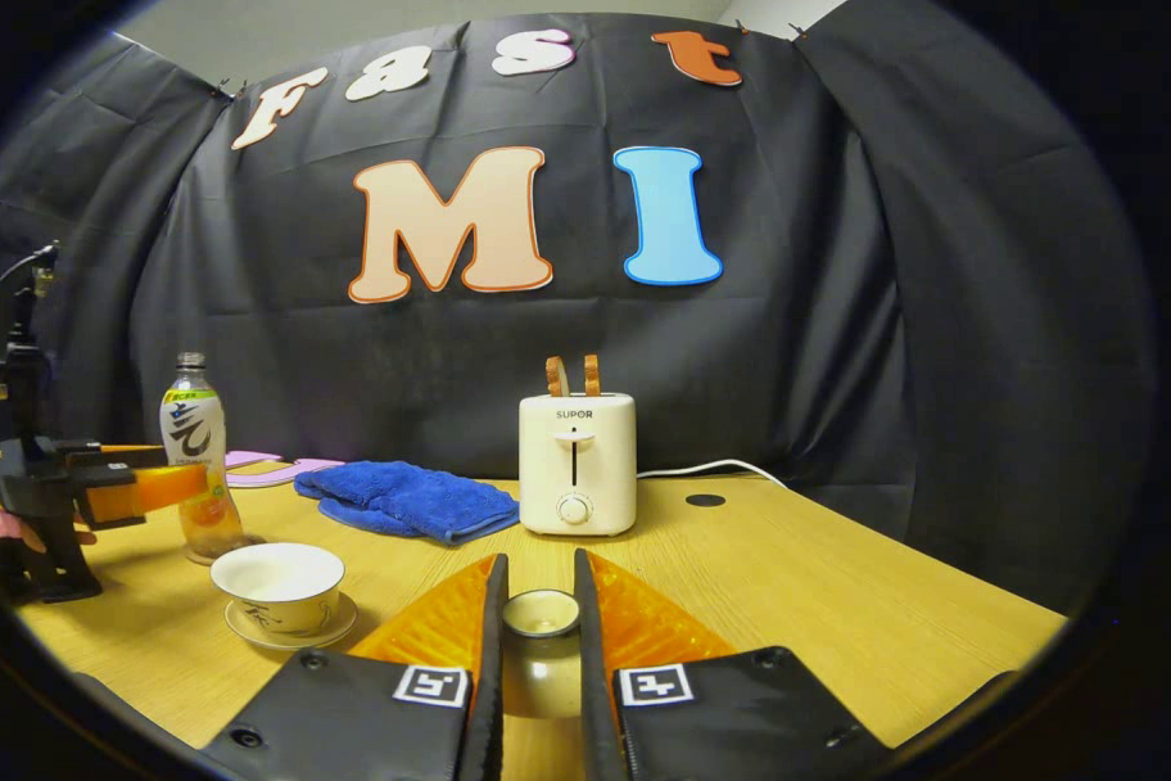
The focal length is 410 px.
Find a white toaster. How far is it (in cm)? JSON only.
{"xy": [577, 429], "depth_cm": 43.1}
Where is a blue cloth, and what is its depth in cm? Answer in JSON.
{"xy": [399, 500], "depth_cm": 47.2}
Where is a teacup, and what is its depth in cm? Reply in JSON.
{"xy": [280, 577], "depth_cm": 20.8}
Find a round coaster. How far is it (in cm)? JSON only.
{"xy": [343, 618], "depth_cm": 21.0}
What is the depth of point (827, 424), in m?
0.610
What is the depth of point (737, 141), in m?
0.644
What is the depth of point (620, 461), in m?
0.430
